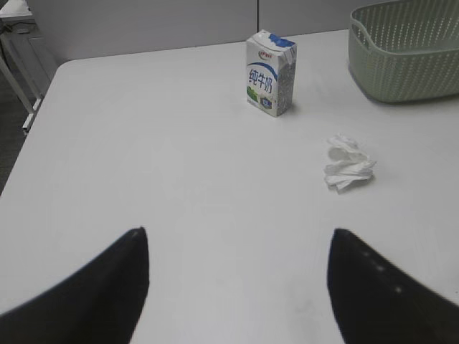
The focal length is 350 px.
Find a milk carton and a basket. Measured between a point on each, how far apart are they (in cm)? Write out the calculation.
Milk carton: at (271, 54), depth ~ 45.2 cm
Basket: at (404, 42), depth ~ 61.5 cm
Difference in the image plane ~ 25.7 cm
Depth difference = 61.5 - 45.2 = 16.3 cm
Distance = sqrt(difference in the image plane**2 + depth difference**2) = sqrt(25.7**2 + 16.3**2) = 30.4 cm
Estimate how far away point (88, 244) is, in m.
0.390
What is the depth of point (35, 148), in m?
0.511
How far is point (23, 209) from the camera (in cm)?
43.2
